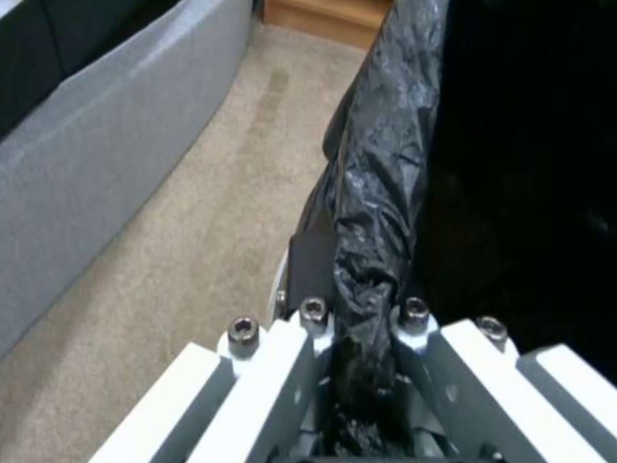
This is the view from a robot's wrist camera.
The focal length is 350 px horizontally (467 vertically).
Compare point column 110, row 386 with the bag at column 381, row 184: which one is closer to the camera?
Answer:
The bag at column 381, row 184
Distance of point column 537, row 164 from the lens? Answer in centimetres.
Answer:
19.9 cm
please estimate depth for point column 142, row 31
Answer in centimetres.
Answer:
51.4 cm
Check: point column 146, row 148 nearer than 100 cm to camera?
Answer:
Yes
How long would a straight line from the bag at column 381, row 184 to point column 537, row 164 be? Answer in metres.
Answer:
0.140 m
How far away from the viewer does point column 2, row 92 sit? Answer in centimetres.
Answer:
33.3 cm
